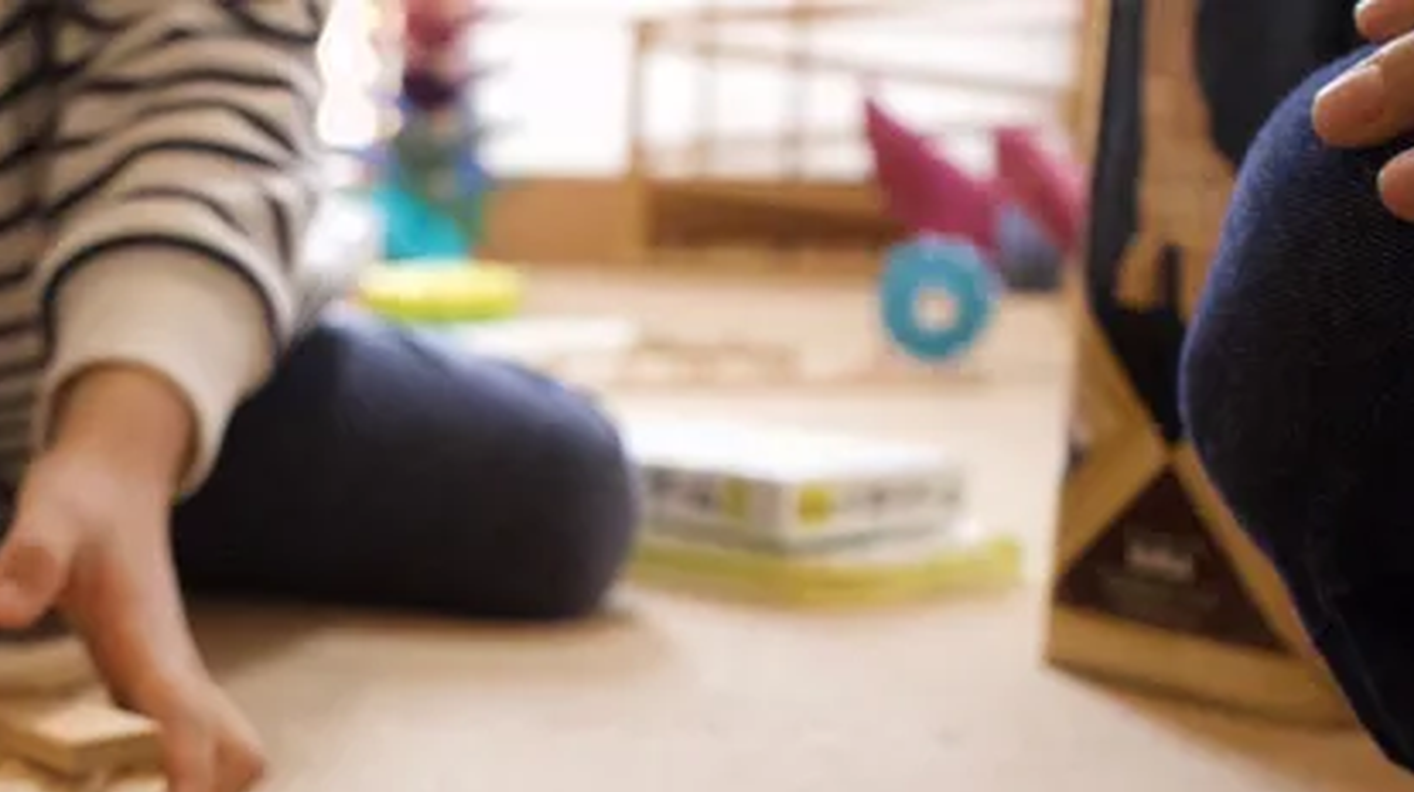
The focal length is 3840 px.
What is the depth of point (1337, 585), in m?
0.798
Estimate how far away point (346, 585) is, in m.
1.152
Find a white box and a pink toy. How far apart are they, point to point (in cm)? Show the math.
White box: pixel (790, 483), depth ~ 117.7 cm
Pink toy: pixel (930, 186), depth ~ 173.7 cm
Difference across the image ~ 22.9 cm
Depth difference = 173.7 - 117.7 = 56.0 cm
Straight-line distance = sqrt(difference across the image**2 + depth difference**2) = sqrt(22.9**2 + 56.0**2) = 60.5 cm
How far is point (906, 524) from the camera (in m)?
1.218
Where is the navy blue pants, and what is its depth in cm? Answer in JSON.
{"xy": [264, 527], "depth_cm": 114.2}
